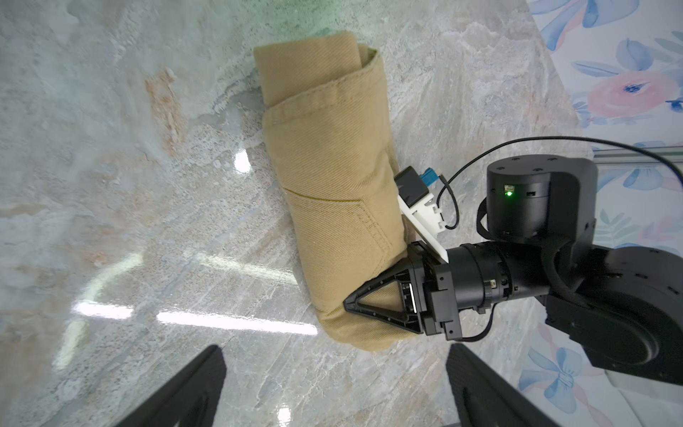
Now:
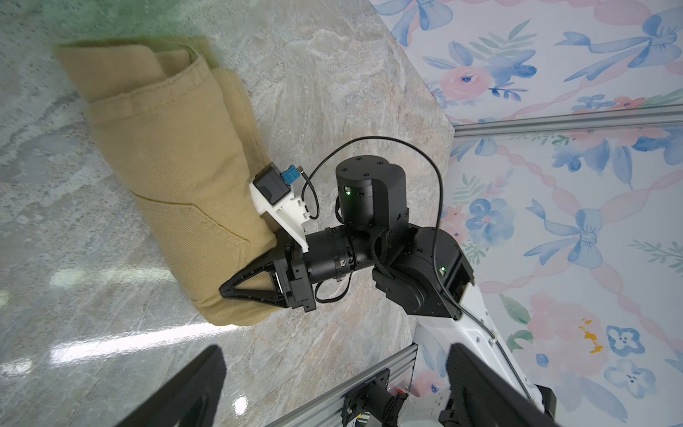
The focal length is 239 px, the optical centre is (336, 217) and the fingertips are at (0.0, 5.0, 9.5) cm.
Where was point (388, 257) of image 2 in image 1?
[570, 281]
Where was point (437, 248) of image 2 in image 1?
[673, 277]
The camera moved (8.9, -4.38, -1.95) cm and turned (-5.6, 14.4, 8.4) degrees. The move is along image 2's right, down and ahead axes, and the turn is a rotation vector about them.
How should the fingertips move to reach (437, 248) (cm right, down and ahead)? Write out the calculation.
Same point in image 1: (673, 277)
Lens distortion: small
Corrected for the turn = (673, 277) rotated by (5.6, -14.4, -8.4) degrees = (539, 208)
Parallax in x = 539 − 437 = 102 px
Pixels from centre = 539 − 336 = 203 px
Depth = (focal length × move right − pixels from centre × move ahead) / parallax = (239 × 8.9 − 203 × (-1.95)) / 102 = (2127.1 − (-395.85)) / 102 = 2522.95 / 102 = 24.7 cm
Right of the camera ≈ 10.5 cm
Down from the camera ≈ 3.0 cm
From the fingertips = (right, down, depth) − fingertips = (10.5, 3.0, 24.7) − (0.0, 5.0, 9.5) = (10.5, -2.0, 15.2) cm
Between the fingers? no
